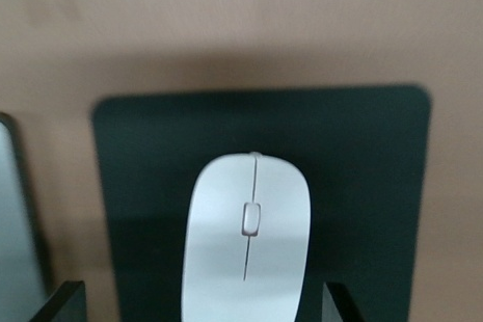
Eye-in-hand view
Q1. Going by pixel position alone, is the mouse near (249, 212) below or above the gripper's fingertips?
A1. above

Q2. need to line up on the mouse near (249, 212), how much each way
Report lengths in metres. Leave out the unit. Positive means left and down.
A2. -0.020, -0.023

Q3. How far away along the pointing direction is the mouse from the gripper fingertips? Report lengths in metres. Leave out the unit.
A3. 0.037

